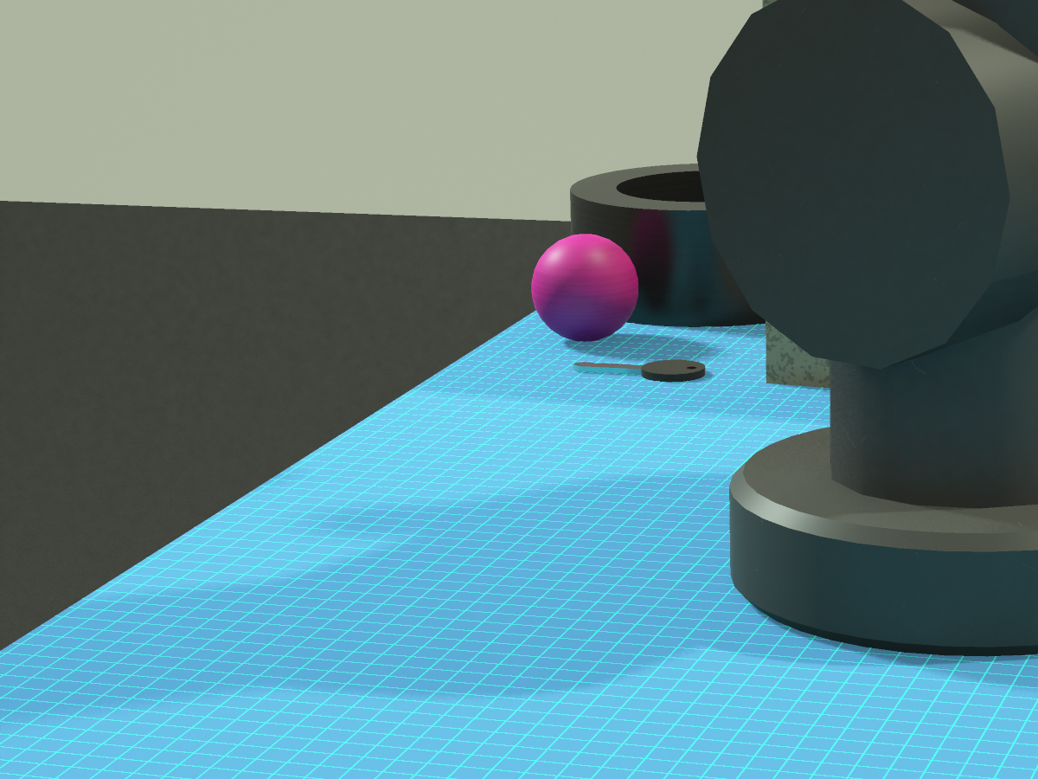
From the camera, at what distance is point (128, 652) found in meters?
0.88

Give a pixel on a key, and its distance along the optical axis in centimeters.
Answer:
(650, 370), 118.7 centimeters

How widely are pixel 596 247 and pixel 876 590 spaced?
39.8cm

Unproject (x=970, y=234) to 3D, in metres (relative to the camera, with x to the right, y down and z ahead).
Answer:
(0.119, -0.041, 0.825)

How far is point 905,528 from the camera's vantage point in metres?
0.86

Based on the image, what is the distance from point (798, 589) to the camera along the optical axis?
0.88m

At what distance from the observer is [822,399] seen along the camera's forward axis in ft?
3.76

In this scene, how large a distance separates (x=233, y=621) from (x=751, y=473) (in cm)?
15.7

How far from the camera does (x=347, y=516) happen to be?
1012 millimetres

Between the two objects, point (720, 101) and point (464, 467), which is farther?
point (464, 467)

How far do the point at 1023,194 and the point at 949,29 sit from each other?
47mm

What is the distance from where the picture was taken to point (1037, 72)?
83.2cm

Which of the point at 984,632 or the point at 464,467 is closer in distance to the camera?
the point at 984,632

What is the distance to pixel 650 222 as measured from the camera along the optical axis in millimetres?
1267

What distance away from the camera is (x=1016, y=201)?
817mm

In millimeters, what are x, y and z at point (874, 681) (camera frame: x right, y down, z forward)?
(95, 78, 839)

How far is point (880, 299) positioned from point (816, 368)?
31.5 centimetres
